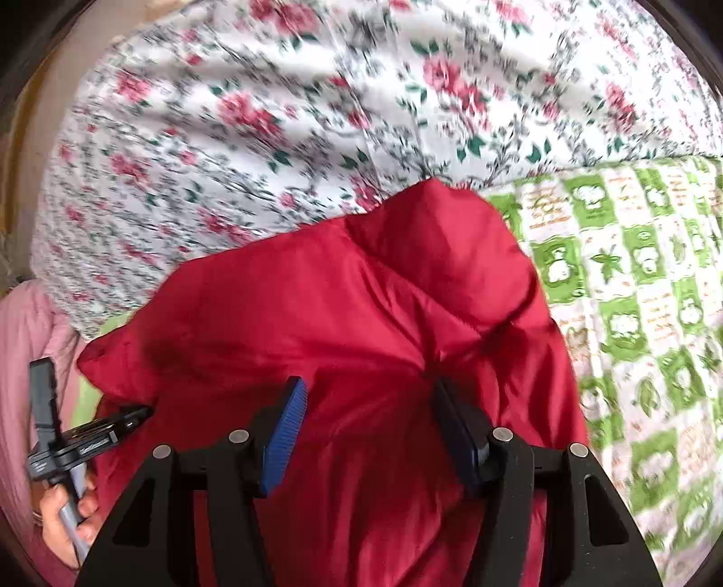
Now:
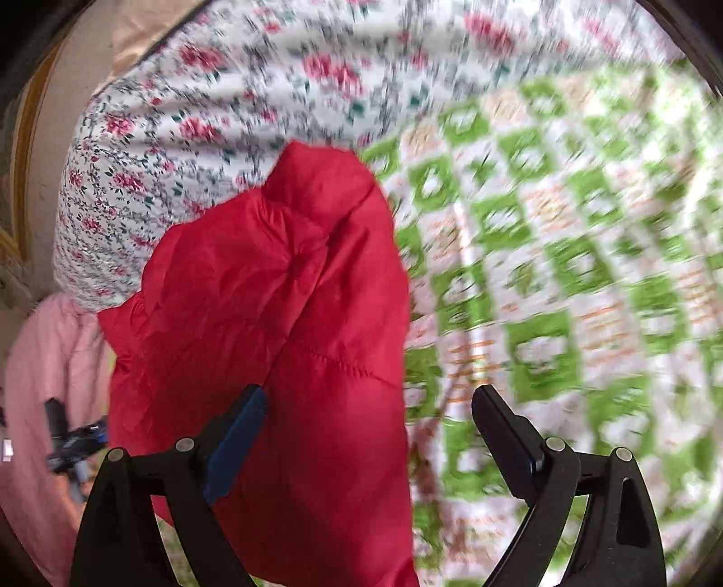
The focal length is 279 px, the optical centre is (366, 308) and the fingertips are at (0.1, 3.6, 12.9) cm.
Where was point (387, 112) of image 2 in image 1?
[504, 158]
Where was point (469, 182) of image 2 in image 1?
[597, 274]
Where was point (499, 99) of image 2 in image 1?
[622, 180]
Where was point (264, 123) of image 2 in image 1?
[348, 127]
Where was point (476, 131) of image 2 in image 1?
[604, 213]
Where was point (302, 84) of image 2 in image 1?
[418, 91]
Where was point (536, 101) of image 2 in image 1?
[650, 192]
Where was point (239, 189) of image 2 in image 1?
[284, 212]
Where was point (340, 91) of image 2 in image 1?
[463, 117]
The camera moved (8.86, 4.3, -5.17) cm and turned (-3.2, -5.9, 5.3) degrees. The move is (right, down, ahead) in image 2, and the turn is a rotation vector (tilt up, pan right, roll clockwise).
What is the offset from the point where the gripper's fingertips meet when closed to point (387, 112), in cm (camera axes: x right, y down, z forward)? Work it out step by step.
Match in image 1: (504, 158)
Lens distortion: too large to triangulate
Depth by eye ≈ 20.0 cm
Right of the camera ≈ 1.8 cm
Down from the camera ≈ -17.3 cm
From the fingertips = (right, down, depth) - fingertips = (1.8, -17.3, 20.0) - (0.1, 3.6, 12.9) = (1.7, -20.9, 7.1) cm
Between the fingers? no
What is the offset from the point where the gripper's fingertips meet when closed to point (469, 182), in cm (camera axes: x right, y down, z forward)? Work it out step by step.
Match in image 1: (597, 274)
Lens distortion: too large to triangulate
Depth by eye ≈ 16.2 cm
Right of the camera ≈ 6.8 cm
Down from the camera ≈ -8.4 cm
From the fingertips = (right, down, depth) - fingertips = (6.8, -8.4, 16.2) - (0.1, 3.6, 12.9) = (6.7, -12.0, 3.3) cm
Between the fingers? no
